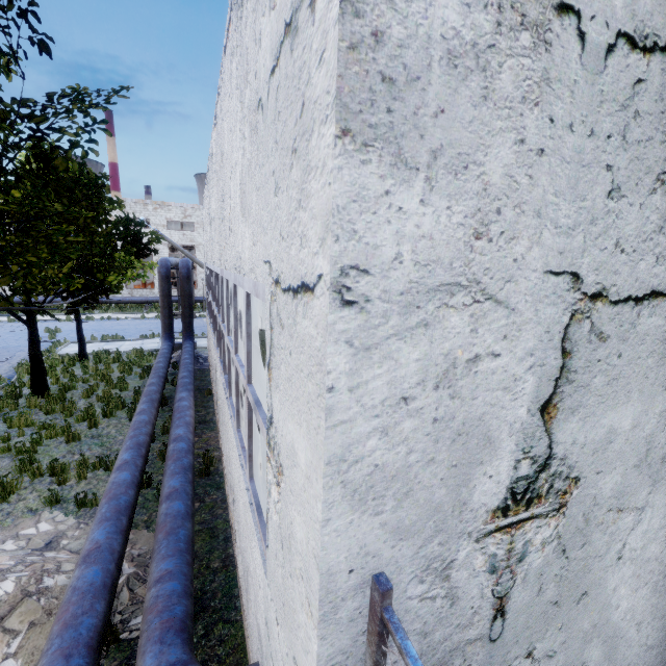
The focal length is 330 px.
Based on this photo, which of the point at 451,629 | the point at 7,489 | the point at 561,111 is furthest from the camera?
the point at 7,489

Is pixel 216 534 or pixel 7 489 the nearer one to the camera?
pixel 216 534

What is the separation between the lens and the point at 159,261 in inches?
655

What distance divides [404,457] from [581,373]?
1.19 metres

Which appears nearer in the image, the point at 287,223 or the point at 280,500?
the point at 287,223

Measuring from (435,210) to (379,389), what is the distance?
0.75m

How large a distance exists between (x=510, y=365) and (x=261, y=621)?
11.2 ft

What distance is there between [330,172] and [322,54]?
43cm

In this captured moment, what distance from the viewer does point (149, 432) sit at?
815 centimetres

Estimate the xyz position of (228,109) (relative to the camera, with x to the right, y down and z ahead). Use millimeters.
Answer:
(-1250, -2667, 3979)

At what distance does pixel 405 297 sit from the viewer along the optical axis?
1335mm

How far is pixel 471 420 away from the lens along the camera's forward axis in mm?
1622

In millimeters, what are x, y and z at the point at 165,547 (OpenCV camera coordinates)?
(-2400, 3088, 4785)

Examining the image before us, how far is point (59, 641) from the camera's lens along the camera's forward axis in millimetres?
3578

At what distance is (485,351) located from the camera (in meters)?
1.56

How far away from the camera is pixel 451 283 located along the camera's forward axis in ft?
4.62

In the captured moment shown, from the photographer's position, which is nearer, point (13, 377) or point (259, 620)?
point (259, 620)

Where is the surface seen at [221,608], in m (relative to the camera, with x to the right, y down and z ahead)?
(-1.76, 4.33, 5.24)

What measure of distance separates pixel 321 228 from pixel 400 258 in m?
0.33

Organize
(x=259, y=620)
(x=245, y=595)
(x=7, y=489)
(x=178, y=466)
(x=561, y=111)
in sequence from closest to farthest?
1. (x=561, y=111)
2. (x=259, y=620)
3. (x=245, y=595)
4. (x=178, y=466)
5. (x=7, y=489)

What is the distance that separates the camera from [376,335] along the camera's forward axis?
1.32 m

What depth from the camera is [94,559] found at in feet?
14.9

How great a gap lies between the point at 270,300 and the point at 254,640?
411 cm
